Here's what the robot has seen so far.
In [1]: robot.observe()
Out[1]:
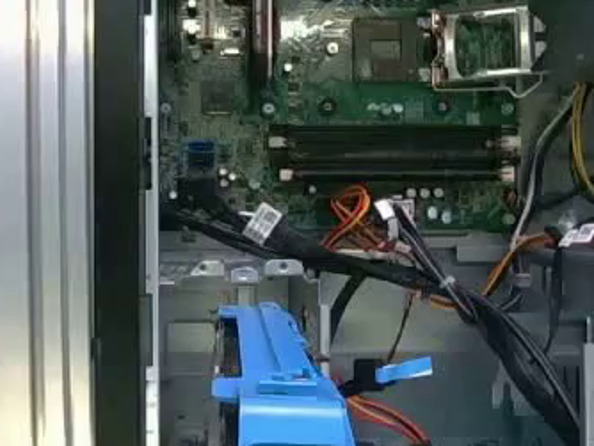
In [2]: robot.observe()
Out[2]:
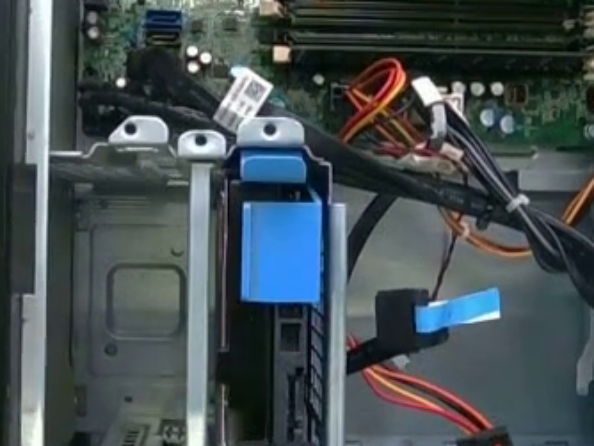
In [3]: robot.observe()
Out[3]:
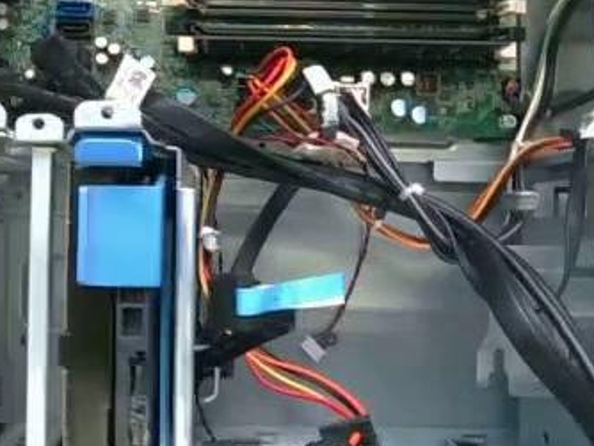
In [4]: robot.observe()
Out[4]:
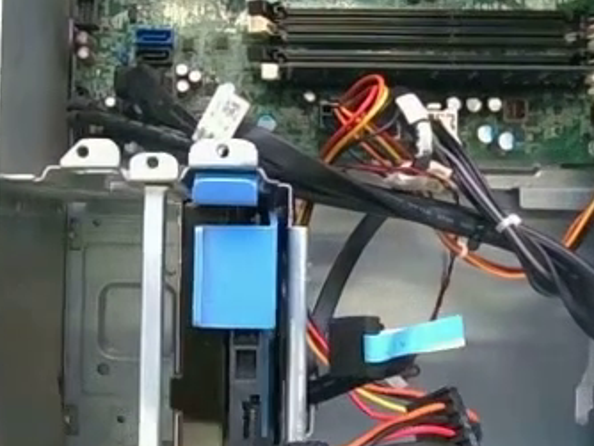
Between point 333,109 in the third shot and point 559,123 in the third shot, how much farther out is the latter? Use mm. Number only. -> 78
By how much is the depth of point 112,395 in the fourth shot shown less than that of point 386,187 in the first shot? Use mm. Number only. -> 131
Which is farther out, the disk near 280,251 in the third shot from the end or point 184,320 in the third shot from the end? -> point 184,320 in the third shot from the end
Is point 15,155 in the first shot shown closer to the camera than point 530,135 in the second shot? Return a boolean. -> False
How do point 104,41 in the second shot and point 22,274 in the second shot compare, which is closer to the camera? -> point 22,274 in the second shot
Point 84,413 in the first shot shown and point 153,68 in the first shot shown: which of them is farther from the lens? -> point 84,413 in the first shot shown
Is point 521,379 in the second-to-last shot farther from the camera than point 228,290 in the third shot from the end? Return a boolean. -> True
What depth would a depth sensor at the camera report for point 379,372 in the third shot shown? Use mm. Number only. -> 350
